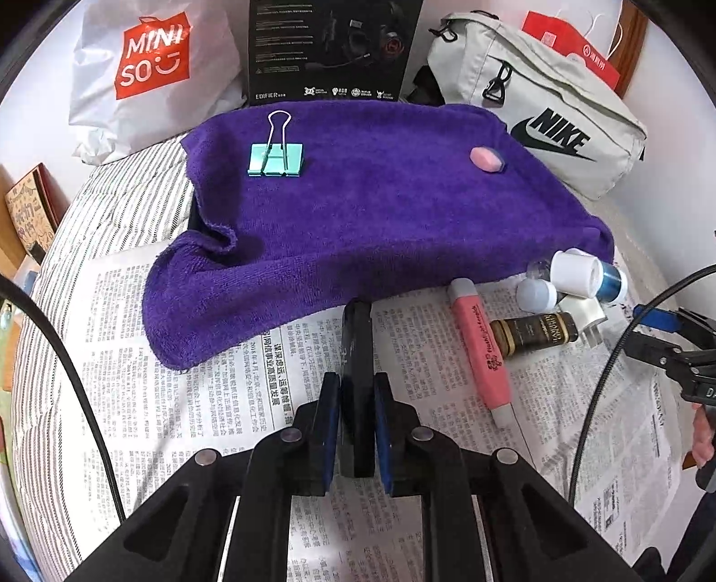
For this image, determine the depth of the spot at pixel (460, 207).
206 millimetres

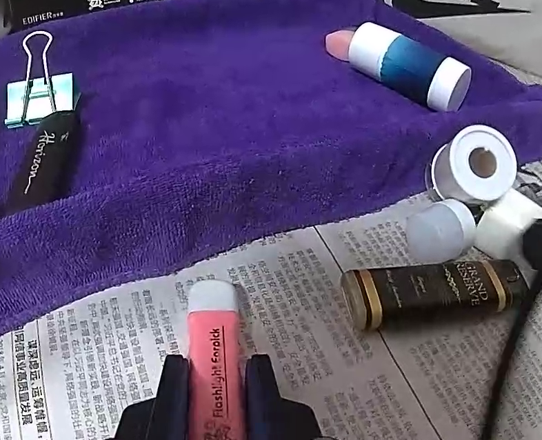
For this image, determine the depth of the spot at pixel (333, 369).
127 millimetres

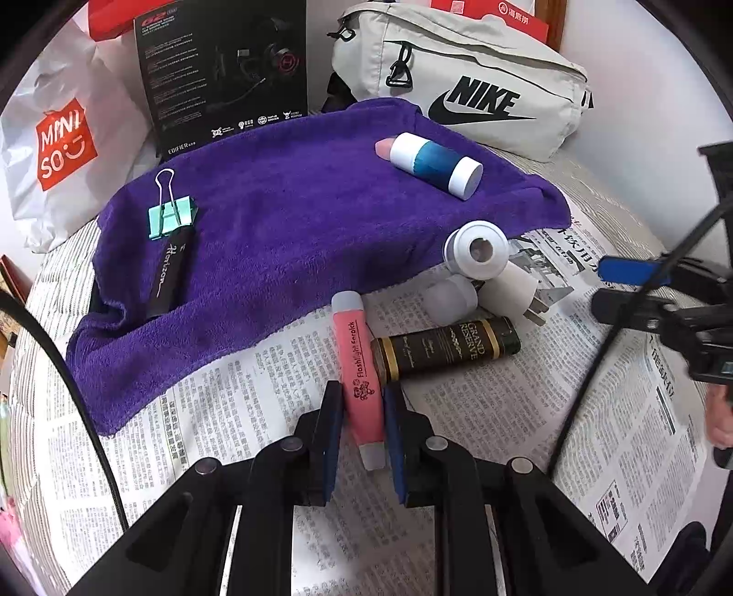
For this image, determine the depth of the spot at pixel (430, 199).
205 millimetres

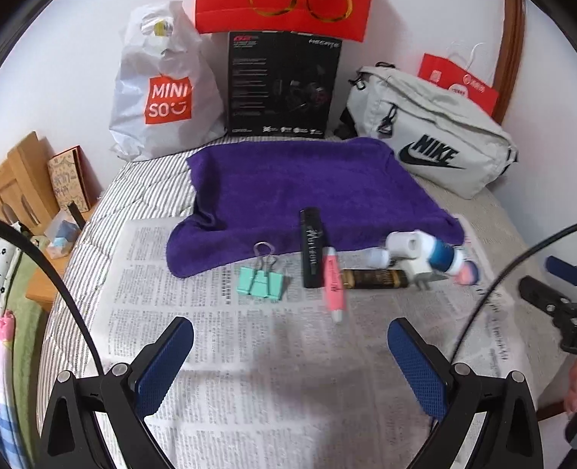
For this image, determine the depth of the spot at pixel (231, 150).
355 millimetres

